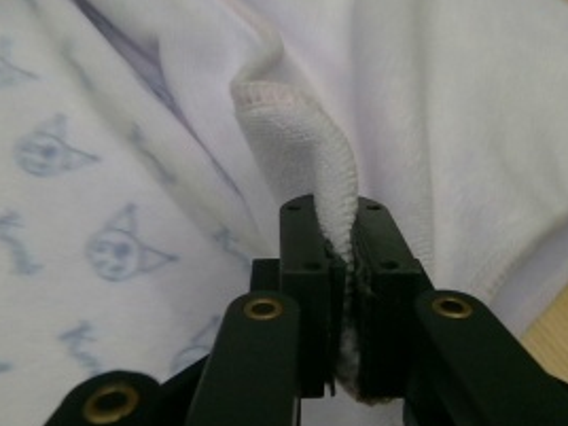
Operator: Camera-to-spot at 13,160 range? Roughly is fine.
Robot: Roughly 19 centimeters
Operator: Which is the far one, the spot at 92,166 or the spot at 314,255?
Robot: The spot at 92,166
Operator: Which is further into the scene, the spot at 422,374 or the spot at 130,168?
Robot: The spot at 130,168
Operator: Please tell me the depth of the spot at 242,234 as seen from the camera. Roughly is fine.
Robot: Roughly 18 centimeters
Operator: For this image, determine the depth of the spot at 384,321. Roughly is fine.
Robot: Roughly 8 centimeters
